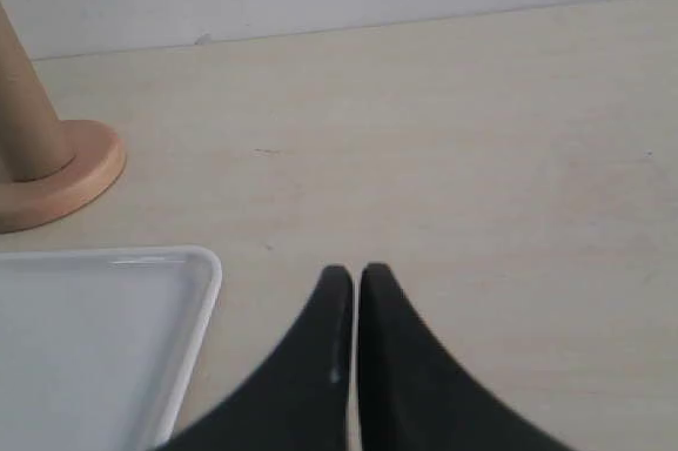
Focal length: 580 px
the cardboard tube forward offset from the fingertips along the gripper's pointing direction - 32 cm
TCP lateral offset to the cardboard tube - left by 25 cm
